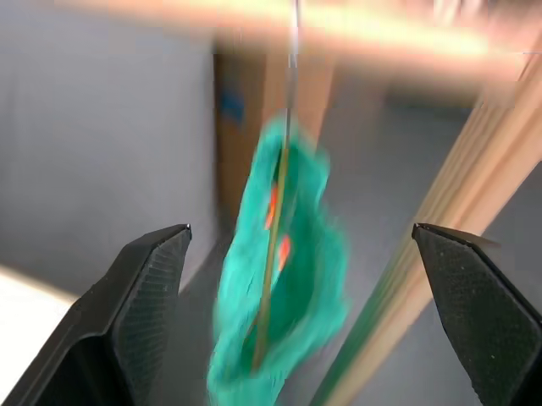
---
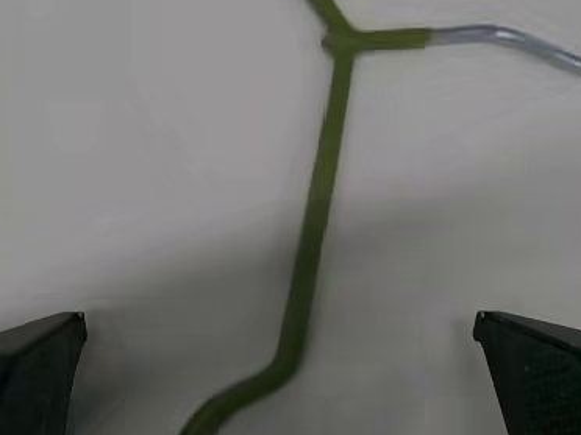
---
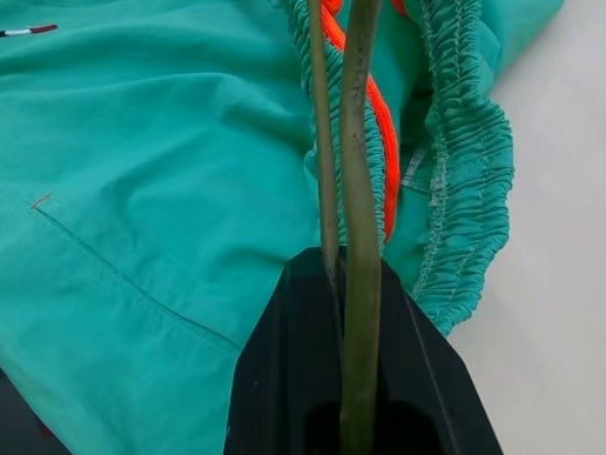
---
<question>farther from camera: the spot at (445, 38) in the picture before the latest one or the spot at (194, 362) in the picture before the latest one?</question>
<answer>My answer is the spot at (445, 38) in the picture before the latest one.</answer>
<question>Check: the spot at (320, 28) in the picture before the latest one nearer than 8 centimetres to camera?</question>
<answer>no</answer>
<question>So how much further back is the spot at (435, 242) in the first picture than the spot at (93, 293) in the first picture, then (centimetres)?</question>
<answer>Around 2.7 centimetres deeper.</answer>
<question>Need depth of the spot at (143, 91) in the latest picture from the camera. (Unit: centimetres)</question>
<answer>The camera is 19.7 centimetres from the spot at (143, 91) in the latest picture.</answer>
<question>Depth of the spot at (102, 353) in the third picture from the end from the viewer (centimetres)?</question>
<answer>It's roughly 6.1 centimetres from the lens.</answer>
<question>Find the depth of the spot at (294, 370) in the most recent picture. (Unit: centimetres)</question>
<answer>Roughly 6.1 centimetres.</answer>
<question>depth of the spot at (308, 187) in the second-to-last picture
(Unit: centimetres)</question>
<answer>I'd estimate 11.9 centimetres.</answer>
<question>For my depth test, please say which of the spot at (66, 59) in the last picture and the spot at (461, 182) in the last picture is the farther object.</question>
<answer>The spot at (66, 59) in the last picture is the more distant one.</answer>
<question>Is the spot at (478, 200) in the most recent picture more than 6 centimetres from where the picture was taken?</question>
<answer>yes</answer>
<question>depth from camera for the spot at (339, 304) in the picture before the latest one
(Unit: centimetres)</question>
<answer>Somewhere near 11.2 centimetres.</answer>
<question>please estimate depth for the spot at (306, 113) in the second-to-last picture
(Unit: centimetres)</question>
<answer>12.6 centimetres, roughly.</answer>
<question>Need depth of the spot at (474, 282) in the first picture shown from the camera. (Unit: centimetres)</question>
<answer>Estimated at 7.7 centimetres.</answer>
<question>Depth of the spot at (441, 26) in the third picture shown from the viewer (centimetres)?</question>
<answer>Depth: 15.3 centimetres.</answer>
